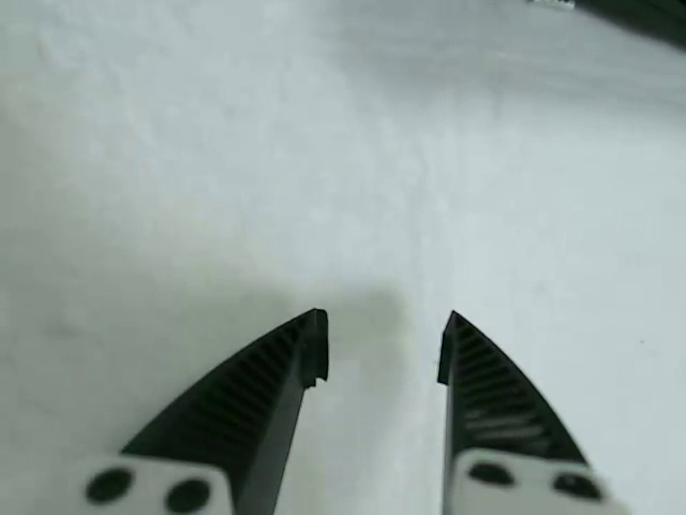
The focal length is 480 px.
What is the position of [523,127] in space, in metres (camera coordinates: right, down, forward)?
(0.053, -0.042, 0.154)

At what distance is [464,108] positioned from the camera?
15.1 centimetres

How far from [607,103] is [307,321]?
0.404 ft

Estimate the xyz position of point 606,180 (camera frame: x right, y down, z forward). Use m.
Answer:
(0.081, -0.025, 0.158)

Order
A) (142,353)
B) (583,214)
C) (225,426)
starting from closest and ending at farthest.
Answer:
(225,426)
(142,353)
(583,214)

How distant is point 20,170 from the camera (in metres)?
0.13

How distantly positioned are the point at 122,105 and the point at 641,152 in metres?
0.16

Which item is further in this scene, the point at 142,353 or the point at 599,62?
the point at 599,62

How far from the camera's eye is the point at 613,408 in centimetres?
15.1

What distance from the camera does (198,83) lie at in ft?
0.45

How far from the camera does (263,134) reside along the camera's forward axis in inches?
5.48

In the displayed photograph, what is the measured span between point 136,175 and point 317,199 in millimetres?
50

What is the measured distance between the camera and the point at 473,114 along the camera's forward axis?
0.15 metres

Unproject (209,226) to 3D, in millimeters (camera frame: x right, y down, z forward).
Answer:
(-40, -9, 134)

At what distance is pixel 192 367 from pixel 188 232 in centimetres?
3.7

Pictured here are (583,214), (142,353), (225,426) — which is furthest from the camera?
(583,214)

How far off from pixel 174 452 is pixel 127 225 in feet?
0.23

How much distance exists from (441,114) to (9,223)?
4.87 inches

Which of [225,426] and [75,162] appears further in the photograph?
[75,162]

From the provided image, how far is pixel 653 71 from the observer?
165 millimetres

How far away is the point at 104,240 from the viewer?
12.9cm

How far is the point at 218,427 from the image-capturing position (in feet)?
0.29

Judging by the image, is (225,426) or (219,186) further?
(219,186)
